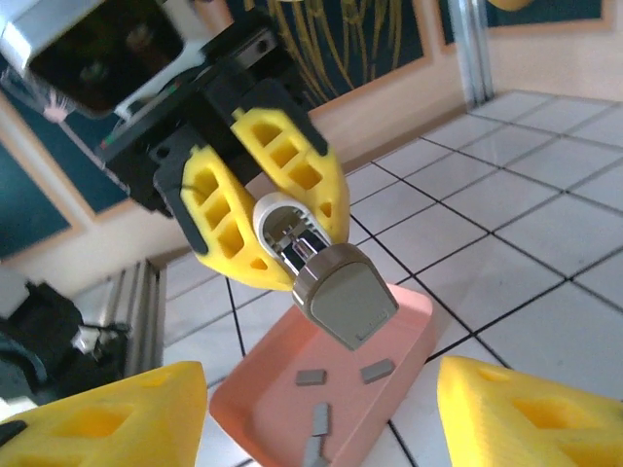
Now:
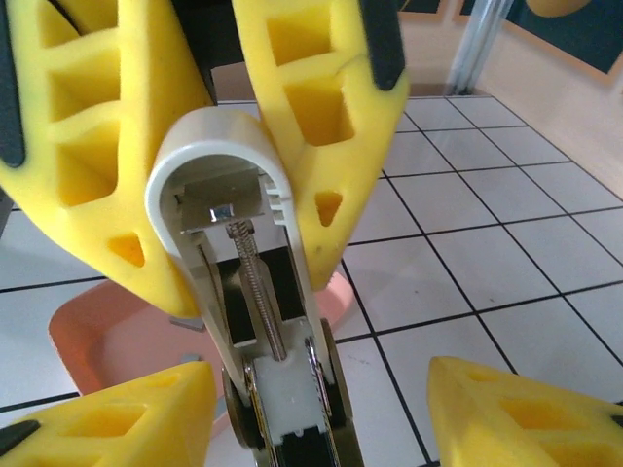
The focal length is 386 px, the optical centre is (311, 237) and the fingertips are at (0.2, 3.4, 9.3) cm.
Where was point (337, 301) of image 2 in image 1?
[423, 315]
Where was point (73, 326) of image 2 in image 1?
[228, 408]
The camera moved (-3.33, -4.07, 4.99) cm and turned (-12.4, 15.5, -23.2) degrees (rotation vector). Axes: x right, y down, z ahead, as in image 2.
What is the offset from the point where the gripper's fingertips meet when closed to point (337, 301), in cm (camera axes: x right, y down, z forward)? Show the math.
Same point in image 1: (423, 315)
Lens distortion: small
Without the rotation = (423, 315) rotated by (12.4, -15.5, 23.2) degrees = (296, 246)
Disparity in y = 246 - 301 = -55 px
Pixels from centre = 246 - 237 = 9 px
Depth = (focal length * move down - pixels from centre * move ahead) / disparity = (386 * (-4.07) - 9 * 4.99) / (-55) = (-1571.02 - 44.91) / (-55) = -1615.93 / (-55) = 29.4 cm
Right of the camera = (x - centre x) * depth / focal length = (337 - 311) * 29.4 / 386 = 2.0 cm
Down from the camera = (y - centre y) * depth / focal length = (301 - 237) * 29.4 / 386 = 4.9 cm
Offset = (right, down, depth) - fingertips = (2.0, 4.9, 29.4) - (0.2, 3.4, 9.3) = (1.8, 1.5, 20.1) cm
Would the fingertips close on that exact spot? no
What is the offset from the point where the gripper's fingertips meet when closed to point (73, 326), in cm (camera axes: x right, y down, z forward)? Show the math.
Same point in image 1: (228, 408)
Lens distortion: small
Without the rotation = (228, 408) rotated by (12.4, -15.5, 23.2) degrees = (70, 262)
Disparity in y = 262 - 326 = -64 px
Pixels from centre = 262 - 237 = 25 px
Depth = (focal length * move down - pixels from centre * move ahead) / disparity = (386 * (-4.07) - 25 * 4.99) / (-64) = (-1571.02 - 124.75) / (-64) = -1695.77 / (-64) = 26.5 cm
Right of the camera: about -16.5 cm
Down from the camera: about 6.2 cm
Offset = (right, down, depth) - fingertips = (-16.5, 6.2, 26.5) - (0.2, 3.4, 9.3) = (-16.7, 2.8, 17.2) cm
Would the fingertips close on that exact spot? no
